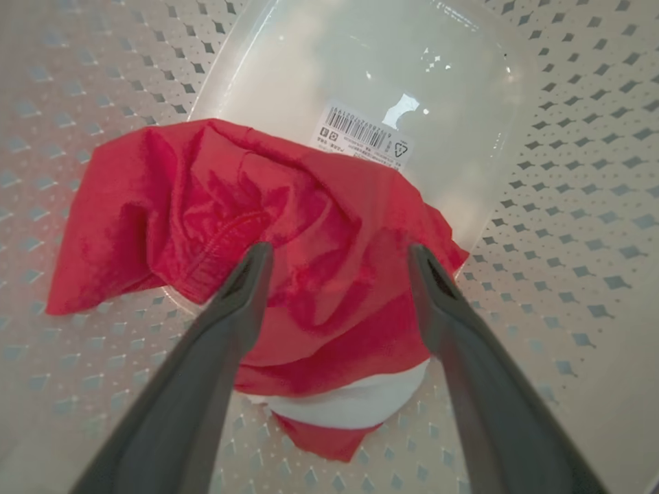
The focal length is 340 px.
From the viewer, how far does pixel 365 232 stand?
13.7 centimetres

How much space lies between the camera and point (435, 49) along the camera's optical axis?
0.205 m

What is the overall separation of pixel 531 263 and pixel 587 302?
0.041 meters

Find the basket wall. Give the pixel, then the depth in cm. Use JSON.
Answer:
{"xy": [612, 205], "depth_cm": 14.9}

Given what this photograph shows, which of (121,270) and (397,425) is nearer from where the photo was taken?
(121,270)

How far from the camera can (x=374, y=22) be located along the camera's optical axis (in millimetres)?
202

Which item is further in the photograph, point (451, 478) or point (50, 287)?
point (451, 478)

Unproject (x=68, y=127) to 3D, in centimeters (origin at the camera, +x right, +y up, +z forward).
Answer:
(-9.3, 4.3, 11.6)

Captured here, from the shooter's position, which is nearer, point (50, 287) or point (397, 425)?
point (50, 287)

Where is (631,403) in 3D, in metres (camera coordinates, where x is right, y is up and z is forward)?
(0.103, -0.054, 0.111)

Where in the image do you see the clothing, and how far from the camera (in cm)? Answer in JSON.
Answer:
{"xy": [249, 199], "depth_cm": 14.6}

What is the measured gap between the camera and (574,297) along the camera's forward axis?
15.1 centimetres

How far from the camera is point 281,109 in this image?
0.677 feet

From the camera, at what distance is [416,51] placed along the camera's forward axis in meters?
0.205

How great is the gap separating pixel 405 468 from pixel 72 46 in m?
0.218

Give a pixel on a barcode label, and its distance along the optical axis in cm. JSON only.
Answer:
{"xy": [365, 137], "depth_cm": 21.4}

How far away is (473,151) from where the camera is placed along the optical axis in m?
0.217

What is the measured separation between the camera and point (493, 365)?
6.8 centimetres

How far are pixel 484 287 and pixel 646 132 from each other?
0.109 meters

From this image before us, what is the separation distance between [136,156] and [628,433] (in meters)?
0.207
